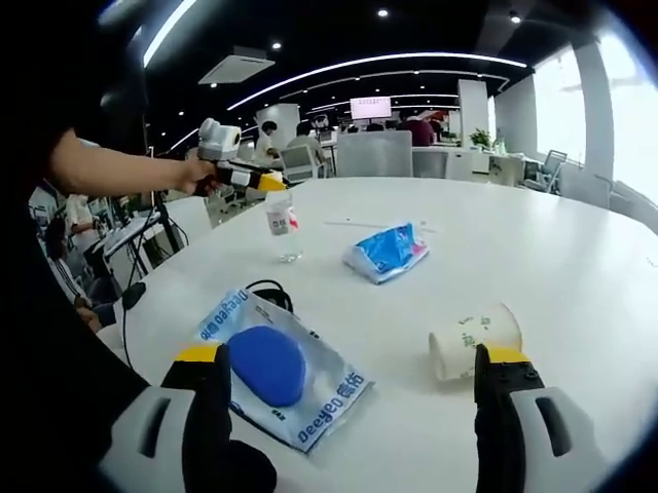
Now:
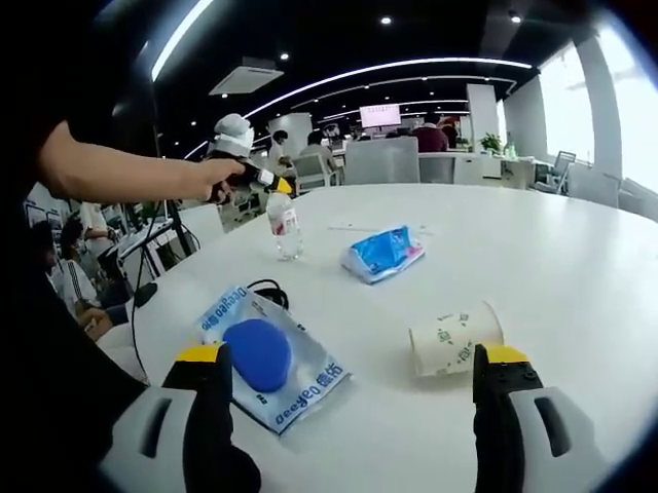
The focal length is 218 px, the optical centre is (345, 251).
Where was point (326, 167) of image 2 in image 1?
[314, 159]
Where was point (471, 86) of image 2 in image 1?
[463, 82]
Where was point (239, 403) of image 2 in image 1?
[252, 420]
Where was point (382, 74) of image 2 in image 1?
[374, 66]
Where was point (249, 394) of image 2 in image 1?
[263, 410]
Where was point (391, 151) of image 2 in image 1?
[383, 144]
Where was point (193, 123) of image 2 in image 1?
[181, 113]
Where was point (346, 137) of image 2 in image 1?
[335, 128]
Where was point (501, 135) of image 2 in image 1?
[490, 131]
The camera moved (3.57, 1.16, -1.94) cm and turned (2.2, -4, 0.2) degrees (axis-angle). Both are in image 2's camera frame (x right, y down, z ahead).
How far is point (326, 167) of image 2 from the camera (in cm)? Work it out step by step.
In image 1: (314, 159)
Lens distortion: too large to triangulate
Estimated depth ≈ 254.0 cm
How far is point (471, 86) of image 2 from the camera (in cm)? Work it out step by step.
In image 1: (463, 82)
Lens distortion: too large to triangulate
Estimated depth ≈ 329.1 cm
